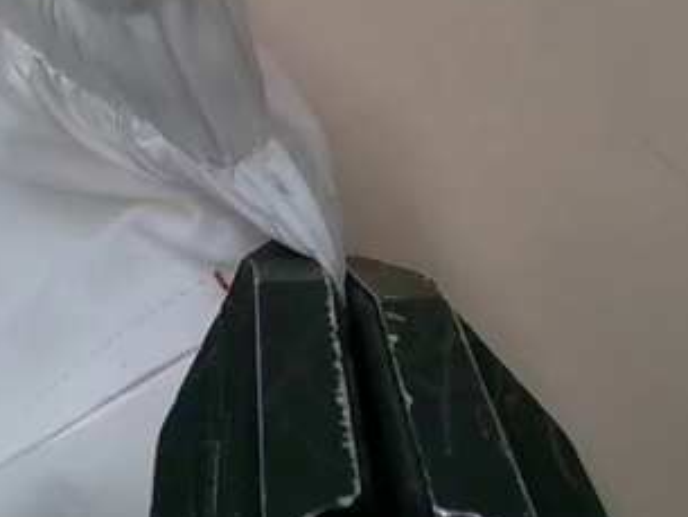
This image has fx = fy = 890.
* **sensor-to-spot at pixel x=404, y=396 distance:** 6.6 cm
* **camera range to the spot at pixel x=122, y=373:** 10.1 cm
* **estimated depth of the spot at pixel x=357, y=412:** 6.5 cm
